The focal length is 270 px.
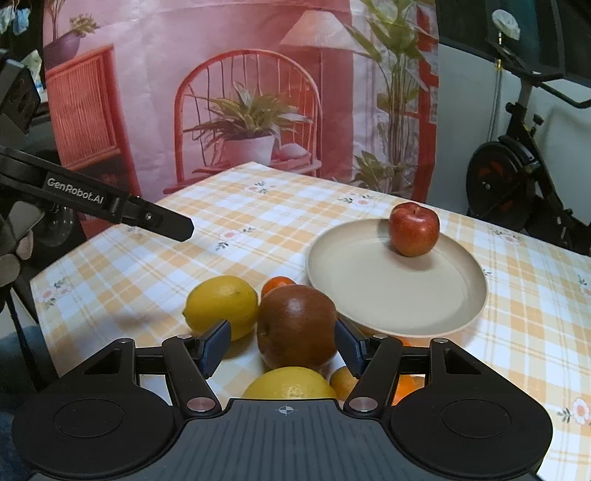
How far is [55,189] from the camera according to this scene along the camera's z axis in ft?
0.339

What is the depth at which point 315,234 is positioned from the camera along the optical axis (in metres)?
0.373

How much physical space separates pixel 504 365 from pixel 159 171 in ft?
2.596

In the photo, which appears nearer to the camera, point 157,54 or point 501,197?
point 157,54

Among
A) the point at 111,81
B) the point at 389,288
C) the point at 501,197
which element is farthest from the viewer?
the point at 501,197

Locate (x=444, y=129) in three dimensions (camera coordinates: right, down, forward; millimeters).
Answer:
(862, -690, 1173)

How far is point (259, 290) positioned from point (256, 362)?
0.090 meters

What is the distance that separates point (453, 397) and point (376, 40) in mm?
940

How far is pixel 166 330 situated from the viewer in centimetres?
24.6

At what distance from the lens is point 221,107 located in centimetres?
62.5

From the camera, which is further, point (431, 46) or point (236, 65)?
point (431, 46)

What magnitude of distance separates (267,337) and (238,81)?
664 mm

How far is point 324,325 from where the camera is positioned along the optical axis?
0.586ft

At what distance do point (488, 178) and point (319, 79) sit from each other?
1006mm

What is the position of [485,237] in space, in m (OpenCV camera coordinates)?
(0.318, -0.033, 0.347)

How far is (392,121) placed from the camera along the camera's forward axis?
0.793 m

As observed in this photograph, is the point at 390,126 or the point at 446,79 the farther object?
the point at 446,79

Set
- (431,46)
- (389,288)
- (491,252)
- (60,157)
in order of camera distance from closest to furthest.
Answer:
(389,288) < (491,252) < (60,157) < (431,46)

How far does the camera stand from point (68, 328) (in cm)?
24.3

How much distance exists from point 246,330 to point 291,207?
0.273 meters

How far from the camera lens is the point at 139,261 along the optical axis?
0.345 m

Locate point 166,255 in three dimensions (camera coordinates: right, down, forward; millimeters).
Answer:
(-160, -5, 354)

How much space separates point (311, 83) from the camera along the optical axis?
0.657m
